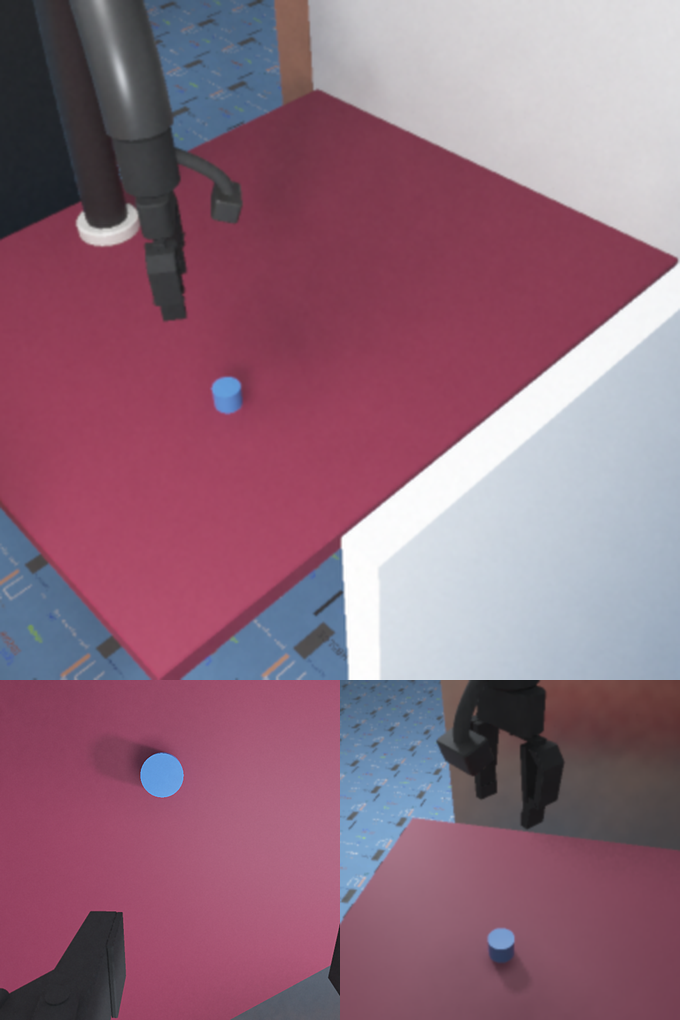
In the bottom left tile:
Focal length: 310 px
As for pixel (234,853) and the cylinder at (162,774), the farther away is pixel (234,853).
The straight-line distance between the cylinder at (162,774) and pixel (30,953) is 23.6 centimeters.
The depth of pixel (211,937) is 32.3 centimeters.
The depth of pixel (48,761) is 26.6 centimeters.
Looking at pixel (310,781) and pixel (243,935), the camera sits closer to pixel (310,781).
By my estimate, pixel (30,953) is 33.0 centimeters from the camera.
Pixel (201,936) sits 32.2 centimeters from the camera.
The estimated distance from pixel (234,853) to pixel (310,781) is 9.0 centimeters.
